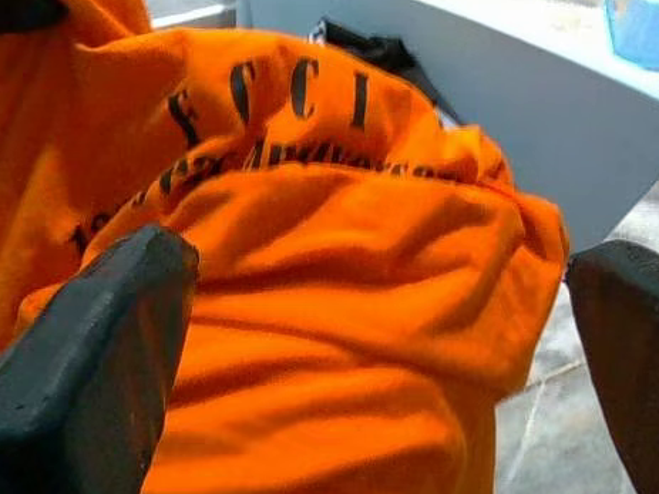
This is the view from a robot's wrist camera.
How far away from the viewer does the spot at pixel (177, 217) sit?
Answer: approx. 24.1 centimetres
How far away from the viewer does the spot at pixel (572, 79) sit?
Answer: approx. 40.2 centimetres
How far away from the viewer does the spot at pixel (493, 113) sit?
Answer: approx. 44.9 centimetres
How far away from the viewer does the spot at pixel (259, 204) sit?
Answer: approx. 24.1 centimetres
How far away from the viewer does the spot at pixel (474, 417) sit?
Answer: approx. 29.0 centimetres
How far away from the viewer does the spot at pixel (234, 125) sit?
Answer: approx. 24.7 centimetres
